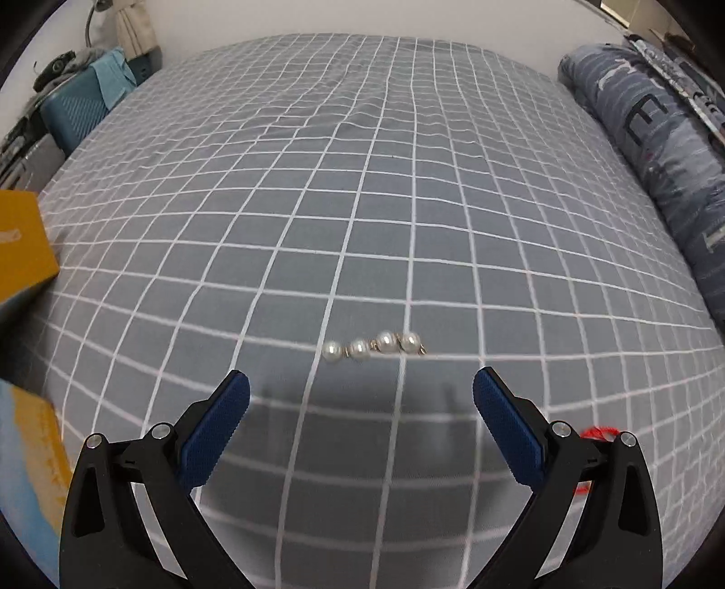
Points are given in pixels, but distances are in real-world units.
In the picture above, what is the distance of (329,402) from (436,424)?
60mm

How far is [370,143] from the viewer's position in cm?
29.4

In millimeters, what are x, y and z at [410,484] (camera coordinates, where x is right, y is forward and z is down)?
(26, 119, 97)

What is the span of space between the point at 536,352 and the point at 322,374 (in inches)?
5.58

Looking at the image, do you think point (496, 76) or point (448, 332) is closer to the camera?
point (448, 332)

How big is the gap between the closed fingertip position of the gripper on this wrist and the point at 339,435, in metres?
0.039

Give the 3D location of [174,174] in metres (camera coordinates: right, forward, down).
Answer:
(-0.232, 0.266, -0.154)

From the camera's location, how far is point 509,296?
0.185 m

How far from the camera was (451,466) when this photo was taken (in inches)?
4.89

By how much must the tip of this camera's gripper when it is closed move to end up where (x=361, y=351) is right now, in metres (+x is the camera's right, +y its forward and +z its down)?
(0.001, 0.029, -0.004)

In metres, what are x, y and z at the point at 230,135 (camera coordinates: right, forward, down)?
(-0.182, 0.313, -0.227)

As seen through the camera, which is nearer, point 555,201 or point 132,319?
point 132,319

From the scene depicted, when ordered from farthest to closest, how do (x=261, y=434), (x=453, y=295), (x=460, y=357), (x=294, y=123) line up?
(x=294, y=123) → (x=453, y=295) → (x=460, y=357) → (x=261, y=434)

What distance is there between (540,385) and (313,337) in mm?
150

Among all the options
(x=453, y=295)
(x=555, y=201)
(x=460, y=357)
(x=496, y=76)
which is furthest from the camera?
(x=496, y=76)

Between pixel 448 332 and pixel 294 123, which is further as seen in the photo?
pixel 294 123

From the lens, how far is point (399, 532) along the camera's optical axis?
104mm

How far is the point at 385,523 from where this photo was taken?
10.7 cm

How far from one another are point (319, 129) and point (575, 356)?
1.219 ft

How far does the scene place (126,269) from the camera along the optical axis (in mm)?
185

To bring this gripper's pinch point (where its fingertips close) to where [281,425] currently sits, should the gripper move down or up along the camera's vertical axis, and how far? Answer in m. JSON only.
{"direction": "down", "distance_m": 0.034}

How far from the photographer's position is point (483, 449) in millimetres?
128

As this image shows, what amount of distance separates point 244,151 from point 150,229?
0.487 ft

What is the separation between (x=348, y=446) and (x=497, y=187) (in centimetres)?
28.8

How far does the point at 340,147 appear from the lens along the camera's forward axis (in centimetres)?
28.7

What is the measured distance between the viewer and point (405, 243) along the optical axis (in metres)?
0.209

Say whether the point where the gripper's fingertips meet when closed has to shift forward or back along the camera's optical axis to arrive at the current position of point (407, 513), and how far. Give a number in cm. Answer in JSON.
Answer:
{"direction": "back", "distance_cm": 2.0}
